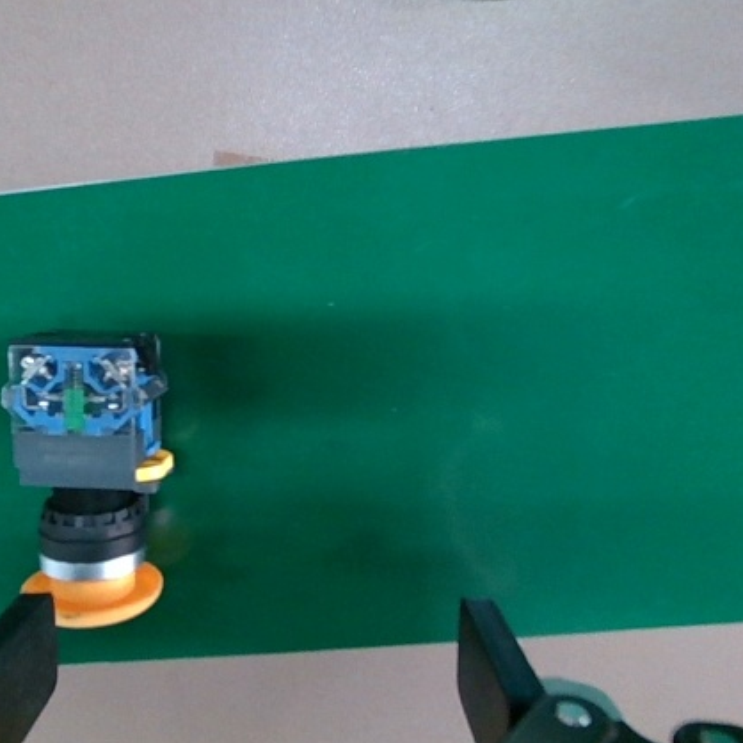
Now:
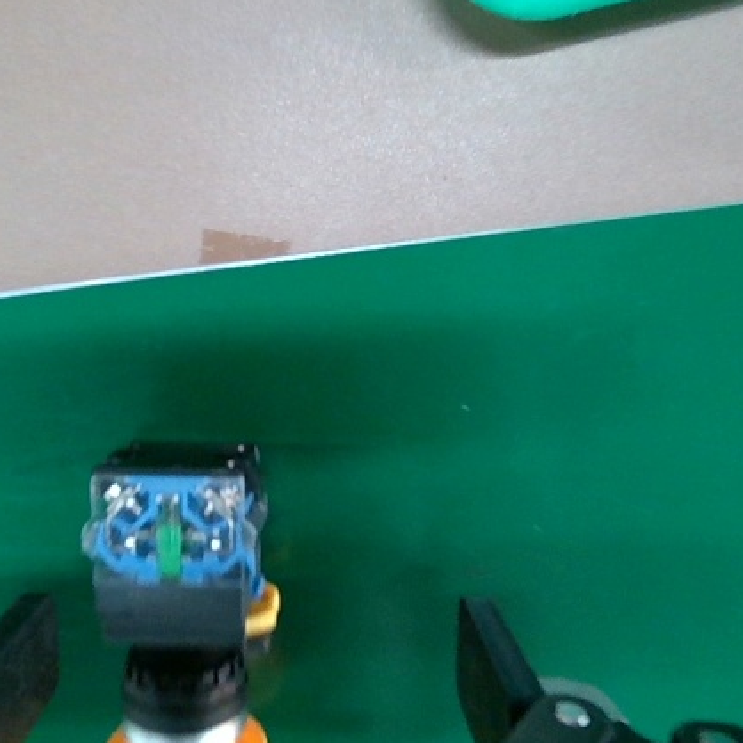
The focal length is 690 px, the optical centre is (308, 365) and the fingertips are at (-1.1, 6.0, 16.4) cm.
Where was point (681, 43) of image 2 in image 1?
out of view
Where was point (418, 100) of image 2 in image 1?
[409, 37]
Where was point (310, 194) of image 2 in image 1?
[311, 120]
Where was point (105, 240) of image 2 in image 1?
[127, 159]
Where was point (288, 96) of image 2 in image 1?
[293, 31]
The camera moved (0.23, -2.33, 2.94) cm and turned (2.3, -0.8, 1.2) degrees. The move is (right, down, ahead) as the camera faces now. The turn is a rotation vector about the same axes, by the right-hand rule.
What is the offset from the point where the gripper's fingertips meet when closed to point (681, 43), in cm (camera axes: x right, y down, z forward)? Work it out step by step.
Same point in image 1: out of view, so can't triangulate
Depth ≈ 20.9 cm
Right of the camera ≈ 11.4 cm
Down from the camera ≈ -9.9 cm
Offset = (right, down, depth) - fingertips = (11.4, -9.9, 20.9) - (-1.1, 6.0, 16.4) = (12.5, -15.9, 4.5) cm
Between the fingers? no
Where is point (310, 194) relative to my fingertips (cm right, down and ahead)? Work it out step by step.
Same point in image 1: (311, 120)
Lens distortion: small
With the camera's turn undone = (311, 120) rotated by (-2.3, 0.8, -1.2) degrees = (316, 151)
Disparity in y = 151 - 194 = -43 px
Pixels from centre = 151 - 365 = -214 px
Depth = (focal length · move down - pixels from centre · move ahead) / disparity = (690 · (-2.33) - (-214) · 2.94) / (-43) = (-1607.7 - (-629.16)) / (-43) = -978.54 / (-43) = 22.8 cm
Right of the camera = (x - centre x) · depth / focal length = (310 - 308) · 22.8 / 690 = 0.1 cm
Down from the camera = (y - centre y) · depth / focal length = (194 - 365) · 22.8 / 690 = -5.7 cm
Offset = (right, down, depth) - fingertips = (0.1, -5.7, 22.8) - (-1.1, 6.0, 16.4) = (1.2, -11.7, 6.4) cm
Between the fingers? no
